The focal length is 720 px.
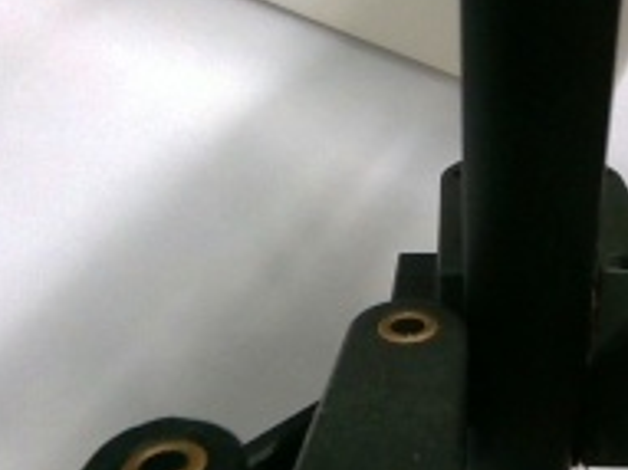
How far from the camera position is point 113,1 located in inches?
13.81

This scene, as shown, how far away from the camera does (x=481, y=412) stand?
0.261 ft

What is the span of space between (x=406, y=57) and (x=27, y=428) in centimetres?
21.8

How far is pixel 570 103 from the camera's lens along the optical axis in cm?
6.0

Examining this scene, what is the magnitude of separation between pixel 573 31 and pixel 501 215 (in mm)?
19

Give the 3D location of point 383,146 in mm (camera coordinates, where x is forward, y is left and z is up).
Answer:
(298, -29, 37)

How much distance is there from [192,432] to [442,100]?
0.896 feet

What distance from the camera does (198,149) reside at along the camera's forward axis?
0.955ft

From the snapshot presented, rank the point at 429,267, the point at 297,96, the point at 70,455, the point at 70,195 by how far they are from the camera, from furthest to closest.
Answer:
the point at 297,96 → the point at 70,195 → the point at 70,455 → the point at 429,267

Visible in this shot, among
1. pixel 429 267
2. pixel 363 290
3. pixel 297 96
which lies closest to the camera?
pixel 429 267

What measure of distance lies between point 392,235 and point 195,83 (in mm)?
114

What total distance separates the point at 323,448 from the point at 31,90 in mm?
281

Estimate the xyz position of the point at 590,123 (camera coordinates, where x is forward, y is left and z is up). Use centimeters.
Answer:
(6.1, -2.5, 1.0)

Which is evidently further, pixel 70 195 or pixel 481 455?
pixel 70 195

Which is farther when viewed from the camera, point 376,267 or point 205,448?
point 376,267

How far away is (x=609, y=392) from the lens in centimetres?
7.9

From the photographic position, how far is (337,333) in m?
0.240

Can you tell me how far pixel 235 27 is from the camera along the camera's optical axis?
344 mm

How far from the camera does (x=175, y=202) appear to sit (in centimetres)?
27.3

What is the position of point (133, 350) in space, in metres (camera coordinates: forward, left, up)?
(0.235, 0.053, -0.035)

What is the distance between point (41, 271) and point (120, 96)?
0.290 feet

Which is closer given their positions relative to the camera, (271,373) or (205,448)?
(205,448)

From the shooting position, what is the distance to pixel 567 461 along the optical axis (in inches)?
3.22
